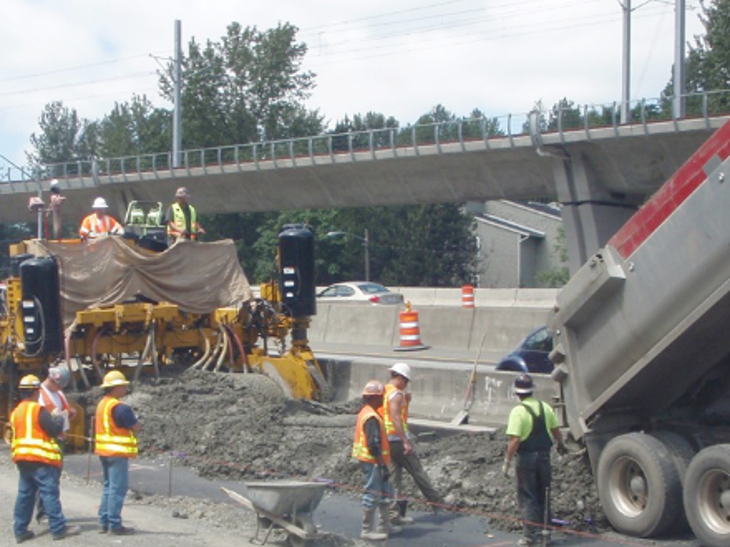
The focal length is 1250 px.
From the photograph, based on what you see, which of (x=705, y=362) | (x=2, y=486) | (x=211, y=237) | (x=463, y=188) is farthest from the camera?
(x=211, y=237)

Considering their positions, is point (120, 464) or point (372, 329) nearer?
point (120, 464)

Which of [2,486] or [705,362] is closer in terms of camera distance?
[705,362]

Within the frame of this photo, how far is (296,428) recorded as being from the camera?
14.8 meters

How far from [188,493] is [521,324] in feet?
53.7

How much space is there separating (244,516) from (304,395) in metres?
5.36

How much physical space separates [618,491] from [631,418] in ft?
2.23

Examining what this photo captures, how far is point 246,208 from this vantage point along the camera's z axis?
53517 millimetres

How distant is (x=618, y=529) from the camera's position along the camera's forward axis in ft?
35.2

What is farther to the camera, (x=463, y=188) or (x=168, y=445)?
(x=463, y=188)

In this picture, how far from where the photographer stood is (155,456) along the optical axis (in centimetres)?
1498

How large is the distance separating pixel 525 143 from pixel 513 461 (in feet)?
100

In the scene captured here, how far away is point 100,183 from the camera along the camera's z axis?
56.3 m

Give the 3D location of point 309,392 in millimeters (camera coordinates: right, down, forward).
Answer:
(-757, 1612, 17035)

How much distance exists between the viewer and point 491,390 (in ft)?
53.5

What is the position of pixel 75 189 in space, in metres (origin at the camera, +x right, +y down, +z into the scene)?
(-13.43, -3.88, 57.88)

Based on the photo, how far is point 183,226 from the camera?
17.6 meters

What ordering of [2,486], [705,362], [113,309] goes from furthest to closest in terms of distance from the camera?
1. [113,309]
2. [2,486]
3. [705,362]

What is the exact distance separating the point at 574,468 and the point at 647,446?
1.40m

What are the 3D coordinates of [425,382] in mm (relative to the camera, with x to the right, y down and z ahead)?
(837, 1508, 17432)

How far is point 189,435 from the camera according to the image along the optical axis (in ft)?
48.9

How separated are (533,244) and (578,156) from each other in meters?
36.3

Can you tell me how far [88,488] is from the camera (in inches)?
513
